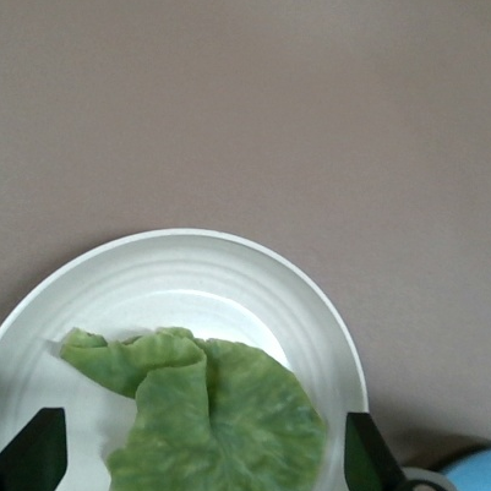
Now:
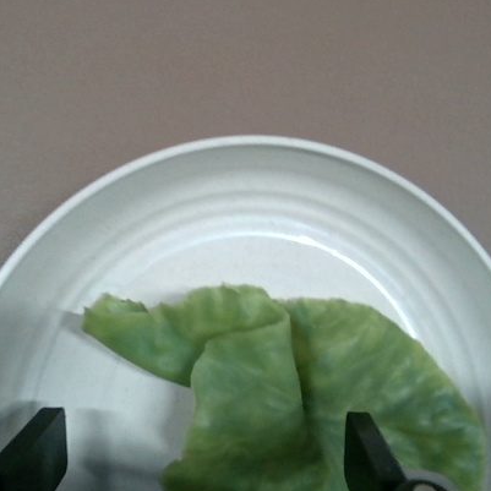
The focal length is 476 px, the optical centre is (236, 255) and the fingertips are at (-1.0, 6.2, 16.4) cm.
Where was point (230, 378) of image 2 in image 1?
[162, 396]
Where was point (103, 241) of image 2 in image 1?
[78, 291]
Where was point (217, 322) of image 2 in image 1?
[156, 357]
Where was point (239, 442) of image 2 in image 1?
[163, 438]
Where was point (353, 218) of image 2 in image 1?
[258, 285]
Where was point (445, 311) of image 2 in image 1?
[312, 353]
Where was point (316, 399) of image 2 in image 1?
[218, 410]
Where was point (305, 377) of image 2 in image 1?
[212, 395]
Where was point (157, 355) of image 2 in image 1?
[112, 376]
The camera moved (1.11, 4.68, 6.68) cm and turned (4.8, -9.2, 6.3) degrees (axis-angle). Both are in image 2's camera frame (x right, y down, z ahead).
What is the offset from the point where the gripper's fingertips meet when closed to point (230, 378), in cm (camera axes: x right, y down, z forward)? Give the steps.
Same point in image 1: (162, 396)
Lens distortion: small
Without the rotation = (162, 396) rotated by (-4.8, 9.2, -6.3) degrees = (256, 442)
Disparity in y = 442 - 378 = 64 px
Pixels from centre = 442 - 255 = 187 px
Depth = (focal length * move down - pixels from centre * move ahead) / disparity = (476 * 4.68 - 187 * 6.68) / 64 = (2227.68 - 1249.16) / 64 = 978.52 / 64 = 15.3 cm
Right of the camera = (x - centre x) * depth / focal length = (230 - 236) * 15.3 / 476 = -0.2 cm
Down from the camera = (y - centre y) * depth / focal length = (378 - 255) * 15.3 / 476 = 4.0 cm
From the fingertips = (right, down, depth) - fingertips = (-0.2, 4.0, 15.3) - (-1.0, 6.2, 16.4) = (0.8, -2.2, -1.1) cm
If I closed now, would that point be between the fingertips? no
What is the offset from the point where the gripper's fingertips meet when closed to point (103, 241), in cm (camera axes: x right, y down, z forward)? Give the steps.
Same point in image 1: (78, 291)
Lens distortion: small
Without the rotation = (78, 291) rotated by (-4.8, 9.2, -6.3) degrees = (165, 342)
Disparity in y = 342 - 241 = 101 px
Pixels from centre = 342 - 255 = 87 px
Depth = (focal length * move down - pixels from centre * move ahead) / disparity = (476 * 4.68 - 87 * 6.68) / 101 = (2227.68 - 581.16) / 101 = 1646.52 / 101 = 16.3 cm
Right of the camera = (x - centre x) * depth / focal length = (103 - 236) * 16.3 / 476 = -4.6 cm
Down from the camera = (y - centre y) * depth / focal length = (241 - 255) * 16.3 / 476 = -0.5 cm
From the fingertips = (right, down, depth) - fingertips = (-4.6, -0.5, 16.3) - (-1.0, 6.2, 16.4) = (-3.6, -6.7, -0.1) cm
If I closed now, would that point be between the fingertips? no
